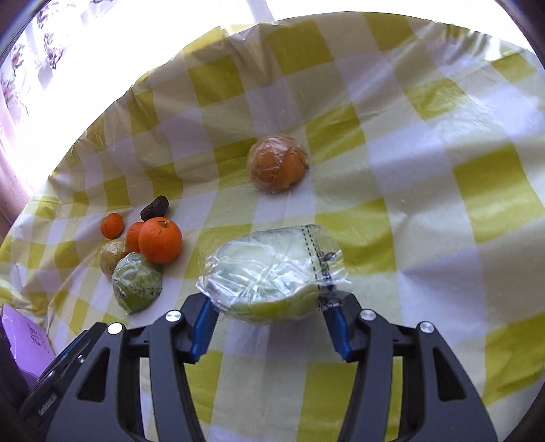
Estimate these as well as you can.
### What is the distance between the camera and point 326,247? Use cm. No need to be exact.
10 cm.

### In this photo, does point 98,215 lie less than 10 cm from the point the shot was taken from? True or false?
False.

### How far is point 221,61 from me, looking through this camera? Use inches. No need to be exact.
7 in.

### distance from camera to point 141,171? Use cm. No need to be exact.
26 cm.

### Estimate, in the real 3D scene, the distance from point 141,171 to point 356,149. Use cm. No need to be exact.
28 cm.

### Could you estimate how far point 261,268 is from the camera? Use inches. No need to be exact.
4 in.

